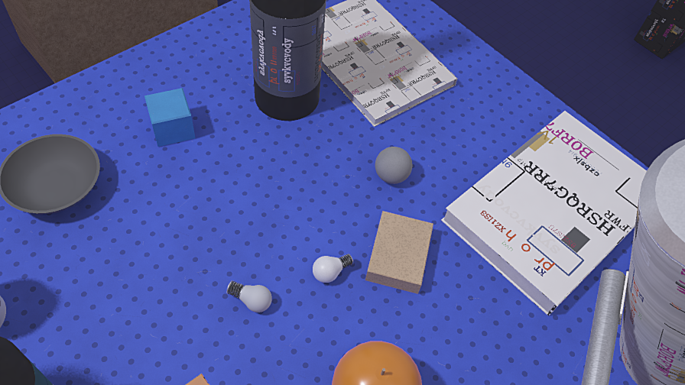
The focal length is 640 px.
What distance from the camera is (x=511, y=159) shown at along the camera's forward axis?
700 mm

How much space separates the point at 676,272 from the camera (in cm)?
18.8

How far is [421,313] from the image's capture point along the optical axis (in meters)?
0.617

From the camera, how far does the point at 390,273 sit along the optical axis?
2.017ft

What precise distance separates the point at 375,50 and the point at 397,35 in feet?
0.133

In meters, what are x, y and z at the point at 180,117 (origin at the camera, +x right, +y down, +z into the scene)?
(-0.170, -0.079, 0.676)

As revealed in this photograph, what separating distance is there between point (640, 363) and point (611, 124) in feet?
5.329

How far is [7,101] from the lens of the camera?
1.631 m

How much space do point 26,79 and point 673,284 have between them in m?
1.774

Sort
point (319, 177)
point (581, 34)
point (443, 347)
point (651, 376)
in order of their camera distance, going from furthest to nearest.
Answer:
point (581, 34)
point (319, 177)
point (443, 347)
point (651, 376)

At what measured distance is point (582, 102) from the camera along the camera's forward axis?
1784 millimetres

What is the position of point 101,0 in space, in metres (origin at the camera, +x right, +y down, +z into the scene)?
(-0.593, -0.473, 1.582)

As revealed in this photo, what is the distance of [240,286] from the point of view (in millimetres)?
598

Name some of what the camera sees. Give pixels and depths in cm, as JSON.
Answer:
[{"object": "book", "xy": [378, 61], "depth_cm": 78.3}, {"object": "bulb", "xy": [330, 267], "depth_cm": 60.9}, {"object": "ball", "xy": [393, 165], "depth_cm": 66.8}]

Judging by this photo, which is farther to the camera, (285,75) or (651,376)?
(285,75)

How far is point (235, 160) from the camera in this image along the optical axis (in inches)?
27.58

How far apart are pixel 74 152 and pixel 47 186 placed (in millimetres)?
45

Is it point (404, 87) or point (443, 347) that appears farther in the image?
point (404, 87)
